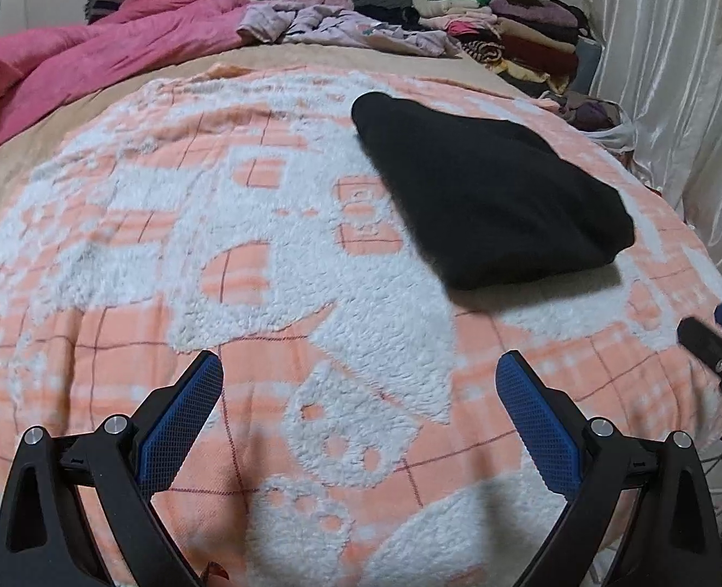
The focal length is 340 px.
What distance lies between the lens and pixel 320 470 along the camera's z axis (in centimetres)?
13.7

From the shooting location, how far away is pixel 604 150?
0.52 meters

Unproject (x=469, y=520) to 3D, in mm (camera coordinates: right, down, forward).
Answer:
(52, 110, 129)

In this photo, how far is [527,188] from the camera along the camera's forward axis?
208 millimetres

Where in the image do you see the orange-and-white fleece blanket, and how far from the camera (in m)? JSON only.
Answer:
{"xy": [259, 265], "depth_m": 0.205}

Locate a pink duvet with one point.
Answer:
(57, 74)

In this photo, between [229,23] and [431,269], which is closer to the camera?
[431,269]

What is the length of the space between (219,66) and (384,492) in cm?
63.4

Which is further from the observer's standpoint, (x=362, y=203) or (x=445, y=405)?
(x=362, y=203)

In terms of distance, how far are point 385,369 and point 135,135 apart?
345 millimetres

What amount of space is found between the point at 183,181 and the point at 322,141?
0.494 feet

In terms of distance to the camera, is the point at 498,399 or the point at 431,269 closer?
the point at 498,399

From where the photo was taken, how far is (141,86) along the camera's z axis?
478 millimetres

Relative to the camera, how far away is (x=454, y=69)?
29.71 inches

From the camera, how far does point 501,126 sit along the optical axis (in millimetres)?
311

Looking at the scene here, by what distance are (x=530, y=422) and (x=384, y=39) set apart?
102.8 centimetres

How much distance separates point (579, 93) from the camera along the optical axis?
133.3 cm

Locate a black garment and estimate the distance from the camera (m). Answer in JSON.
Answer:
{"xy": [489, 189], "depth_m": 0.205}

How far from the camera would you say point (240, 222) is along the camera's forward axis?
23.1cm

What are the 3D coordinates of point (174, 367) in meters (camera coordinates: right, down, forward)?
(-0.095, 0.040, 0.152)
